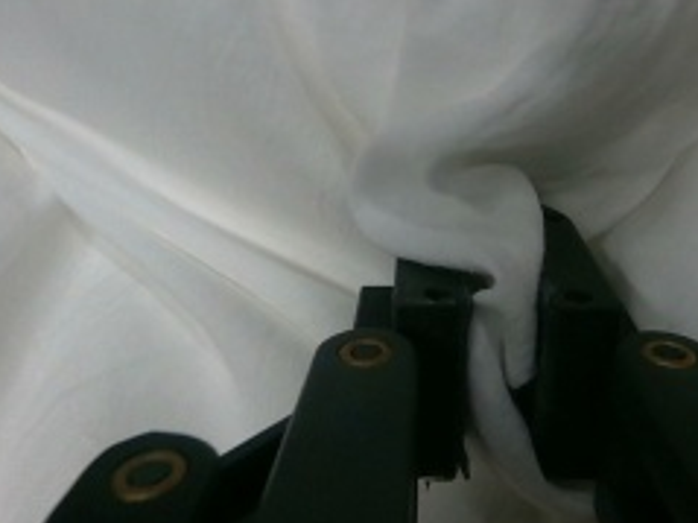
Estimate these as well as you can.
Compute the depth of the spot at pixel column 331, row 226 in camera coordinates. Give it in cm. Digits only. 11.7
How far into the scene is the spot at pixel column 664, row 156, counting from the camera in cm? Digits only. 11.2
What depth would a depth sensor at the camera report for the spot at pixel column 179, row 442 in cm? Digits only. 6.4
